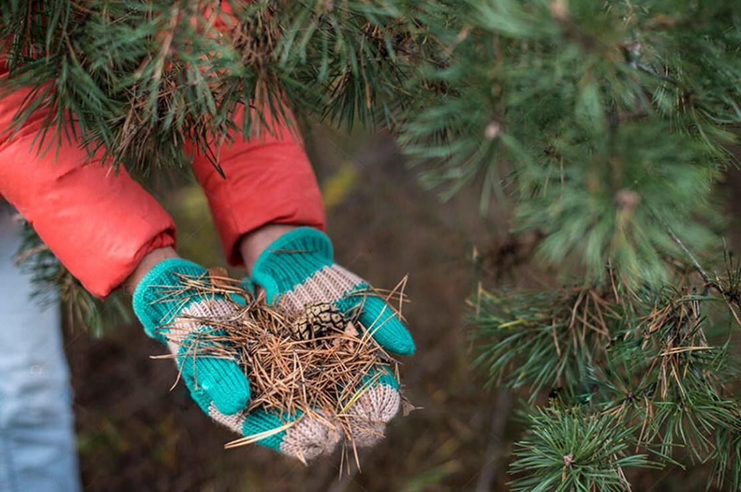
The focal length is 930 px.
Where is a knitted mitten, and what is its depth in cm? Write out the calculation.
Position in the image: (350, 293)
Edge pixels: (286, 233), (397, 409)
Apparent size = √((397 − 286)² + (409 − 233)²) = 208 px
Physical size ≈ 20.7 cm
Depth = focal length × physical size ÷ apparent size = 930 × 20.7 ÷ 208 = 92.6 cm
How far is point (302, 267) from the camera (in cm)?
94.5
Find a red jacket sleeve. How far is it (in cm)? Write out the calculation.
Position in the image: (260, 186)
Edge pixels: (209, 206), (310, 166)
Apparent size = √((310 − 209)² + (206 − 166)²) = 109 px
Physical size ≈ 11.3 cm
Depth = focal length × physical size ÷ apparent size = 930 × 11.3 ÷ 109 = 96.4 cm
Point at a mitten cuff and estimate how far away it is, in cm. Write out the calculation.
Position in the image: (292, 259)
Edge pixels: (257, 283), (328, 238)
Apparent size = √((328 − 257)² + (283 − 238)²) = 84 px
Physical size ≈ 8.6 cm
Depth = focal length × physical size ÷ apparent size = 930 × 8.6 ÷ 84 = 95.2 cm
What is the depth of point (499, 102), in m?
0.68
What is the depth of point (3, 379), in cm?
112.9
